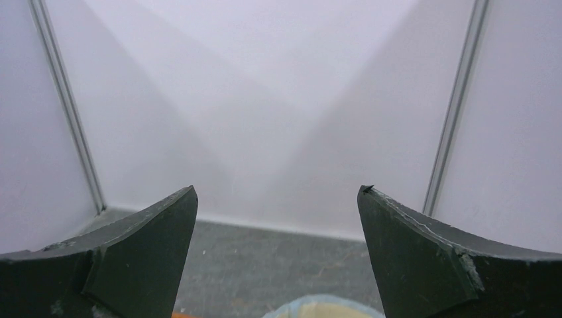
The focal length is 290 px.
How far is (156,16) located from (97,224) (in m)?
0.750

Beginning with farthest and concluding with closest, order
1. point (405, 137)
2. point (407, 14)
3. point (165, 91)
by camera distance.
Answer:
point (165, 91) → point (405, 137) → point (407, 14)

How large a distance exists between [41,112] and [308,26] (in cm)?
86.5

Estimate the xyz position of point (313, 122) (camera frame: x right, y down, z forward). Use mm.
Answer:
(102, -110, 853)

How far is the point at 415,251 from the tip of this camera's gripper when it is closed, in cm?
7.6

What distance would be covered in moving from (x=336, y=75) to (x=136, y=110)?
2.165 feet

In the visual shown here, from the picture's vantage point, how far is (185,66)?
2.830 feet

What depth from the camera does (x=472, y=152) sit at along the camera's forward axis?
2.119 feet

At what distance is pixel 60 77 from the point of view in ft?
3.079

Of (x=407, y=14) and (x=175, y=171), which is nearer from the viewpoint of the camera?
(x=407, y=14)

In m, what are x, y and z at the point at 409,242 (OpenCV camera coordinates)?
(0.041, 0.026, 0.091)

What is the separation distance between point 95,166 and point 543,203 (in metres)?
1.276

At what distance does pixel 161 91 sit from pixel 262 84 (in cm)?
33.3

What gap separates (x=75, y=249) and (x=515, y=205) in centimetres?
61.6

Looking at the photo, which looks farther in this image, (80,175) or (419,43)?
(80,175)

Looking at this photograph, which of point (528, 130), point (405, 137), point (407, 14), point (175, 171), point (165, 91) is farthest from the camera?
point (175, 171)

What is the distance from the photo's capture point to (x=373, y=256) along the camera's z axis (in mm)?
127

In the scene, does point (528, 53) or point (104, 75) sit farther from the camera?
point (104, 75)

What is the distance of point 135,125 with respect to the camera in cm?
97.6

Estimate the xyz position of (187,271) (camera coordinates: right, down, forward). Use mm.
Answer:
(-265, 324, 824)

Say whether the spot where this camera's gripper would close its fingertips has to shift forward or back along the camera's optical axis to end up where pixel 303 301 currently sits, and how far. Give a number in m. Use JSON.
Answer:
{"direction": "forward", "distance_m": 0.292}

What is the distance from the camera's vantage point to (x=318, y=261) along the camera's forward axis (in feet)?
2.811

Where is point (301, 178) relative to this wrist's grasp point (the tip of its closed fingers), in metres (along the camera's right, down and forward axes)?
(0.072, 0.044, 0.783)

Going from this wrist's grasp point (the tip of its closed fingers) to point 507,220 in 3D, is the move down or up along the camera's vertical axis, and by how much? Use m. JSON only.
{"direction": "down", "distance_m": 0.090}

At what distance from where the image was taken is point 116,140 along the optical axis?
39.97 inches

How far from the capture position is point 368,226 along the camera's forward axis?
13.2 centimetres

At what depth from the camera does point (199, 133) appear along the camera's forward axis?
0.942m
